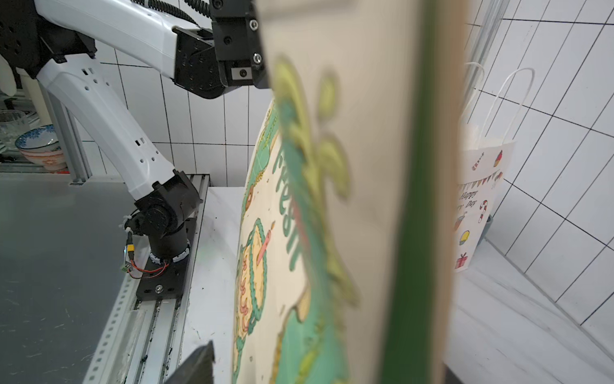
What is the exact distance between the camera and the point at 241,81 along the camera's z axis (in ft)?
0.837

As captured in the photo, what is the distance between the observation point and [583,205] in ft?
1.716

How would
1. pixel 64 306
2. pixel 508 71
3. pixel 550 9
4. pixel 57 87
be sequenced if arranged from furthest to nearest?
pixel 508 71 → pixel 550 9 → pixel 64 306 → pixel 57 87

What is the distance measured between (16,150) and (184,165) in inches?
16.15

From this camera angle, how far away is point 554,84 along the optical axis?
0.579m

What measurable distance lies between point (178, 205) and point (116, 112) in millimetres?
150

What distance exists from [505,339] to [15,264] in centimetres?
83.5

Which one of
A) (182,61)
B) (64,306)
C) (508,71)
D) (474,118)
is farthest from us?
(474,118)

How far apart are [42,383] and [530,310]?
0.778 metres

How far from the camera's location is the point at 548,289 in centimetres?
57.7

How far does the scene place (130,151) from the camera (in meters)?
0.408

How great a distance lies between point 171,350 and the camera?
37.7 centimetres

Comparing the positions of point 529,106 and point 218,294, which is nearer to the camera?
point 218,294

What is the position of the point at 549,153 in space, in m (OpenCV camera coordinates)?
(0.523, -0.076, 0.586)

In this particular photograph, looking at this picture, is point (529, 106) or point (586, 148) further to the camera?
point (529, 106)

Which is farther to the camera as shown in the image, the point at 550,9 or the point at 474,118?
the point at 474,118

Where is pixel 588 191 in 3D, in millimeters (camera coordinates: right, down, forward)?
(539, 0, 517)

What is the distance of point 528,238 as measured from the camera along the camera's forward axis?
24.47 inches

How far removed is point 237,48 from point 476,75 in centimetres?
76.6

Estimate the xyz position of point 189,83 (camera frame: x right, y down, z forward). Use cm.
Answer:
(-14.1, -12.0, 33.5)

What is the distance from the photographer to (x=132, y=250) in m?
0.470

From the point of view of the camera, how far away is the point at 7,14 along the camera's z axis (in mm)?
319

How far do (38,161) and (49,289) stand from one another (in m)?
0.399
